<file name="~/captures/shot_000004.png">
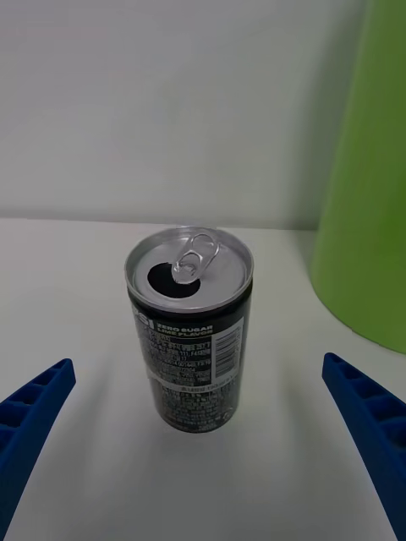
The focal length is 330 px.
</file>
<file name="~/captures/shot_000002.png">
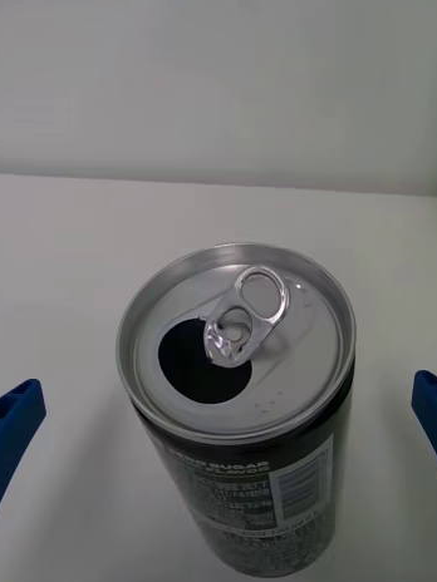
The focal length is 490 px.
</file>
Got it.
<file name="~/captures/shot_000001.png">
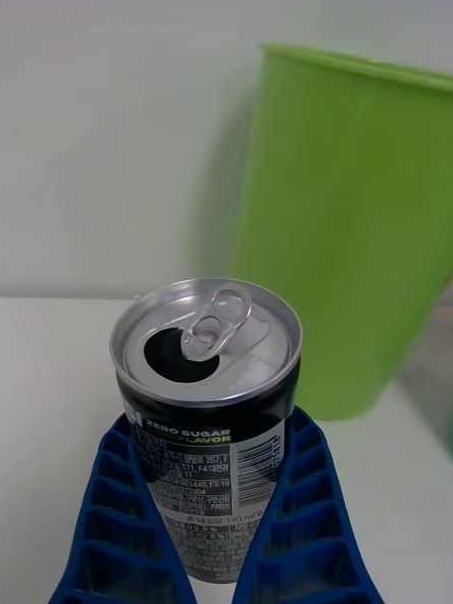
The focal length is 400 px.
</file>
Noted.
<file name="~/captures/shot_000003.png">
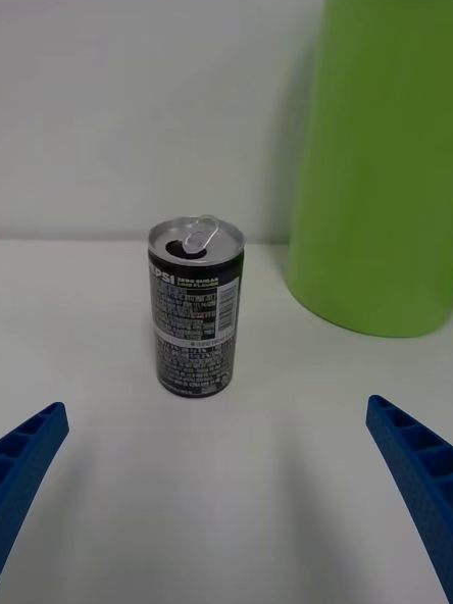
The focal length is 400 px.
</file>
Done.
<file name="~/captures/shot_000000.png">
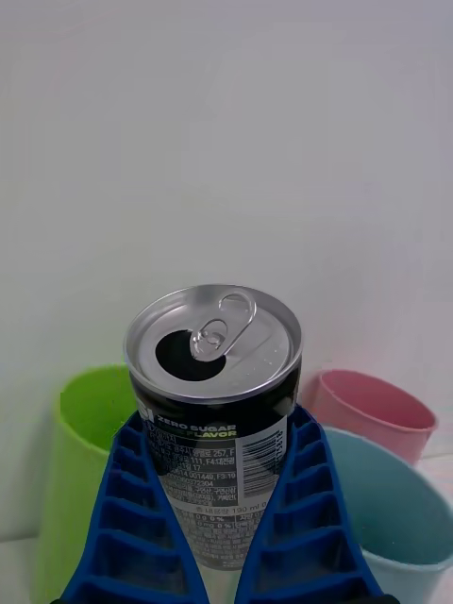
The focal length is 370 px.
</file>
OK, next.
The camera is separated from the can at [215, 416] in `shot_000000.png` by 0.098 metres.
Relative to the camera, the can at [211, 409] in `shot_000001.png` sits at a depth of 0.094 metres.
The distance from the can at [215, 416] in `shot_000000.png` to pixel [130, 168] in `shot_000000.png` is 0.321 metres.
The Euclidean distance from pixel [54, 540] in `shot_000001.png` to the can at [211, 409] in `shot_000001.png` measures 0.170 metres.
